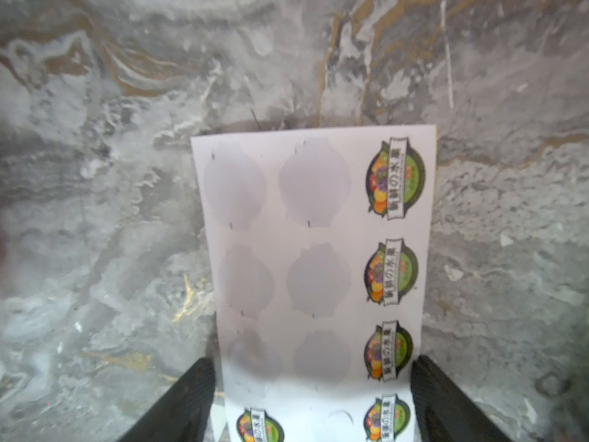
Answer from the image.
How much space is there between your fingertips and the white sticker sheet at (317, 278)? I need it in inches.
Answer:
1.4
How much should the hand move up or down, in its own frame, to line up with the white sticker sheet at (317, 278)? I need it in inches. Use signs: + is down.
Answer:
-1.4
